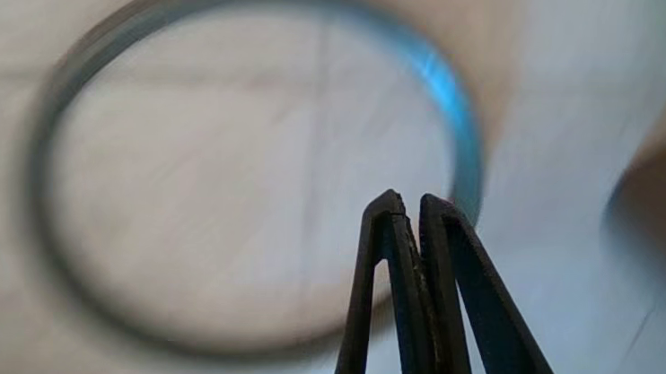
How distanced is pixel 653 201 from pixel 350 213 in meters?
0.194

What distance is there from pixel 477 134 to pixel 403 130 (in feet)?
0.148

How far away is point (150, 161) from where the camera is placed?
1.041 feet

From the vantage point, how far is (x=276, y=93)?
31.1cm

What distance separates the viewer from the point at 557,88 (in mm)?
341

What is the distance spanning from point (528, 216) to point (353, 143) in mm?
141

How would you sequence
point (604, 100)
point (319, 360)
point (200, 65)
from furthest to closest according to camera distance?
point (319, 360) > point (604, 100) > point (200, 65)

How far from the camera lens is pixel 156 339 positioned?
1.246ft

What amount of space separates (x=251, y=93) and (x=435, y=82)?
3.95 inches

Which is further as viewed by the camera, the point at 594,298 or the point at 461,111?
the point at 594,298

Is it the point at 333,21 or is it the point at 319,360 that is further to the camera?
the point at 319,360

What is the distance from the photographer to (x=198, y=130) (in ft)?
1.028

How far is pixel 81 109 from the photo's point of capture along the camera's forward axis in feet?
0.967

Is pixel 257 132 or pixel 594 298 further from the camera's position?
pixel 594 298

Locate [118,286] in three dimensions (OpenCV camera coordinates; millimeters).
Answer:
(-129, 61, 355)

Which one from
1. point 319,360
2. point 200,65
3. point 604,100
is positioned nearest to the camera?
point 200,65

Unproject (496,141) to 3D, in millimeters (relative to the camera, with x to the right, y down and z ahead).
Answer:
(101, -28, 354)

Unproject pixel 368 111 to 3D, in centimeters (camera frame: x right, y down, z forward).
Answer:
(2.0, -4.1, 32.6)

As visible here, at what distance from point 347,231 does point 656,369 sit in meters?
0.355

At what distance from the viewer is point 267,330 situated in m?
0.398

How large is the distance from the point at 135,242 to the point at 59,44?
117 millimetres

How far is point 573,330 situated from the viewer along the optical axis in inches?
18.14

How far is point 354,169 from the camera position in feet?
1.131
